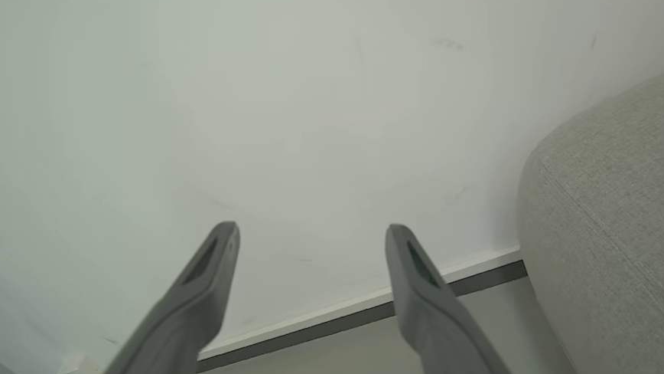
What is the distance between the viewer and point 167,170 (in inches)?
23.97

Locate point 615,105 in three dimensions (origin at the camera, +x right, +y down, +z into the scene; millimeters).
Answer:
(280, -81, 375)

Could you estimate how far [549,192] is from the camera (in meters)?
0.366

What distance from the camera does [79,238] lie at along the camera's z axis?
27.12 inches

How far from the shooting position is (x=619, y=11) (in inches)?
18.46

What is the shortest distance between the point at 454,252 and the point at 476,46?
13.39 inches

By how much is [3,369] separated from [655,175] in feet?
3.535

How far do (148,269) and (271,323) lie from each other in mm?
276

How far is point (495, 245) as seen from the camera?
2.122ft

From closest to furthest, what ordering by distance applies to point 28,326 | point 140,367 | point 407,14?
point 140,367, point 407,14, point 28,326

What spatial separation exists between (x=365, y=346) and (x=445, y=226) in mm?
285

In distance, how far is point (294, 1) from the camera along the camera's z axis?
48.4 centimetres

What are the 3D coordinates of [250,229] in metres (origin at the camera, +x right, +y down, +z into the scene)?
(-0.148, 0.076, 0.656)

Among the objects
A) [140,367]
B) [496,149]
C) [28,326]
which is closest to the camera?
[140,367]

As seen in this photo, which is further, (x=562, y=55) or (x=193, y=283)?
(x=562, y=55)

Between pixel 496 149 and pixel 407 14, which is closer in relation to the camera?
pixel 407 14

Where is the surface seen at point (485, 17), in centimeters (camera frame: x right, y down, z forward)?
(19.1, -21.2, 48.2)

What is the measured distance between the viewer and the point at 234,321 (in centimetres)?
77.4

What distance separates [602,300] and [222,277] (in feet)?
0.977

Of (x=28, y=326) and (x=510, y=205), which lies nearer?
(x=510, y=205)

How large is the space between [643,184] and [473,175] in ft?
1.009

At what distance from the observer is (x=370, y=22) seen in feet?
1.611

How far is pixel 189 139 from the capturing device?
58.0 centimetres
